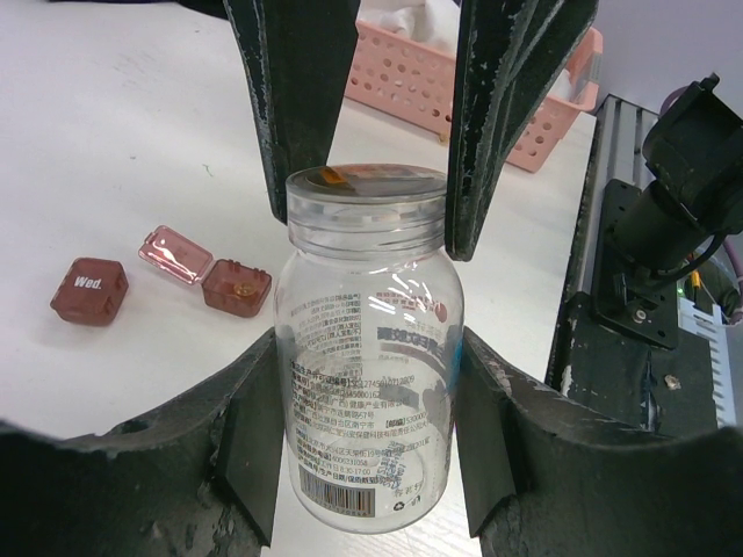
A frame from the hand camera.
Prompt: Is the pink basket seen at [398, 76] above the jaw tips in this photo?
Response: Yes.

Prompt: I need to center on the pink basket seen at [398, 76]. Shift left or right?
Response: Right.

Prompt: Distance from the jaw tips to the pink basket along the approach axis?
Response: Roughly 13.7 in.

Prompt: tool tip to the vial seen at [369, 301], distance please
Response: Roughly 2.1 in.

